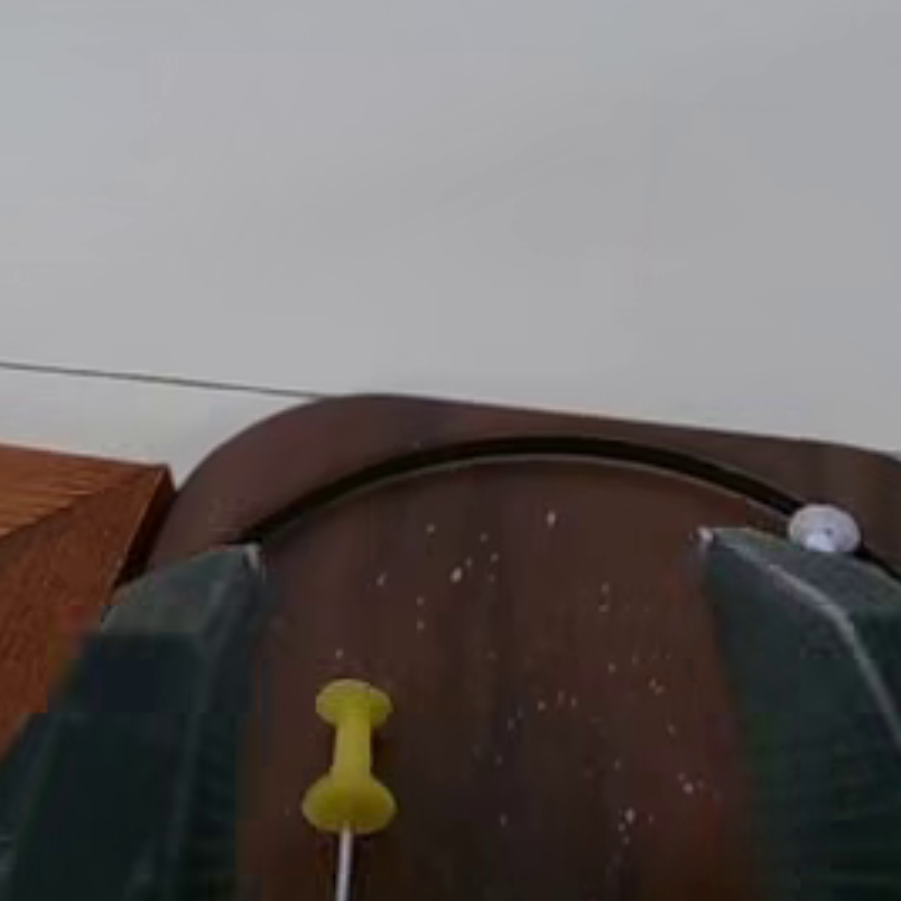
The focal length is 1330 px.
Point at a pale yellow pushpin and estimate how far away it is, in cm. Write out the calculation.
Pixel: (351, 805)
Opposite edges: (349, 680), (349, 882)
Size in pixels = 882 - 680 = 202 px
Physical size ≈ 2.0 cm
Depth = focal length × physical size / size in pixels = 1330 × 2.0 / 202 = 13.2 cm
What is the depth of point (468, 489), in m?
0.153
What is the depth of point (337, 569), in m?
0.146
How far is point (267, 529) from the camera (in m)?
0.148
